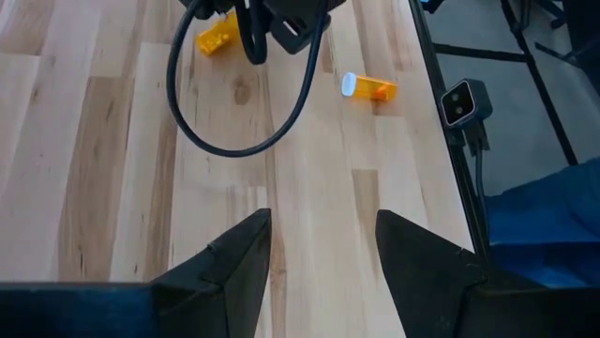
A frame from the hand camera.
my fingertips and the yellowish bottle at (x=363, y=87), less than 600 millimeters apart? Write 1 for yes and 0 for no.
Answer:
1
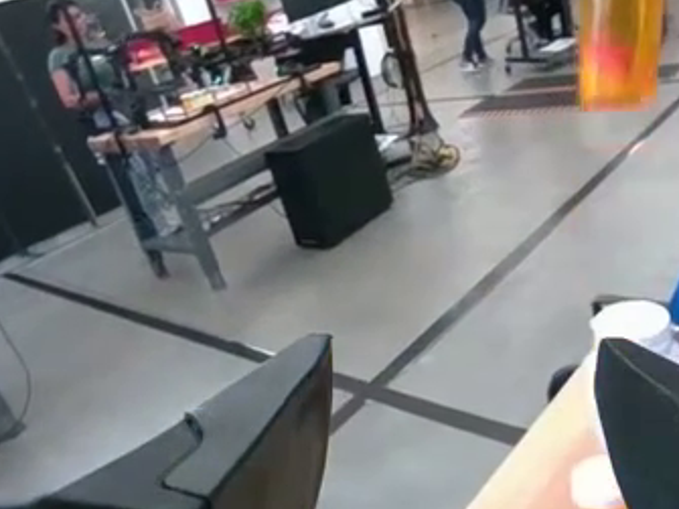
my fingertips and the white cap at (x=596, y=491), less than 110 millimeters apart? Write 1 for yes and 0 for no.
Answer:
0
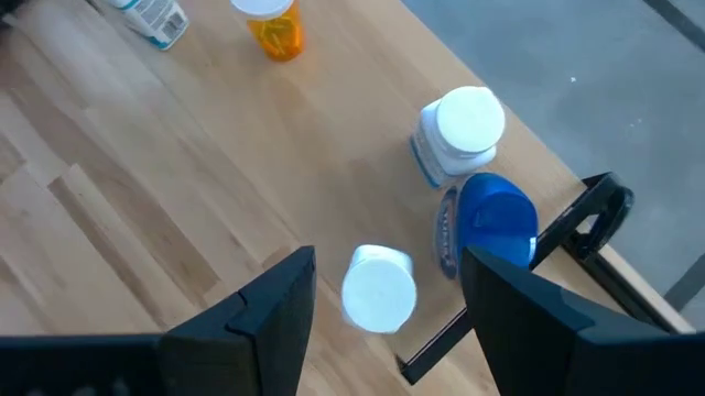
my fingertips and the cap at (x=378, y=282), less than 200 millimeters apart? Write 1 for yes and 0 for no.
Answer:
1
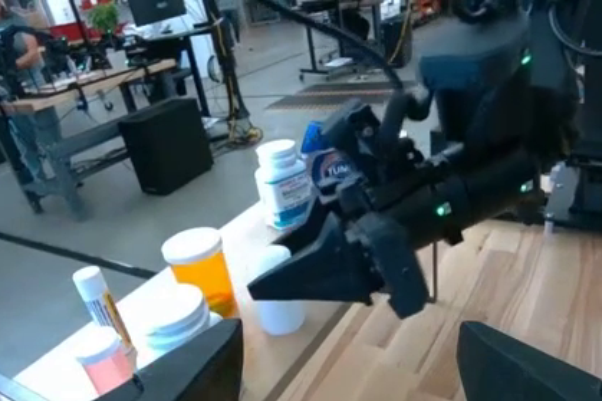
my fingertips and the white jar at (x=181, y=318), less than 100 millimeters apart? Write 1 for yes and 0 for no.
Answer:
0
